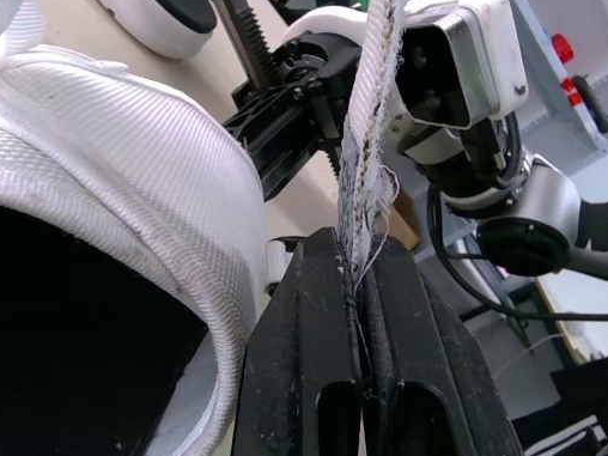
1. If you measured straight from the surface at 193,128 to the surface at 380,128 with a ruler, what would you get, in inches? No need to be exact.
The distance is about 3 in.
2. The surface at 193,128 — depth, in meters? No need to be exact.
Somewhere near 0.13 m.
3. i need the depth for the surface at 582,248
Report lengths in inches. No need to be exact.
It's about 13 in away.
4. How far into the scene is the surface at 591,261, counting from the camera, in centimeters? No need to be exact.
The surface at 591,261 sits about 33 cm away.
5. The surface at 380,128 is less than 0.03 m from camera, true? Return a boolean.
False
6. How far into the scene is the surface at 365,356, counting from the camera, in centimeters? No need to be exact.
About 7 cm.
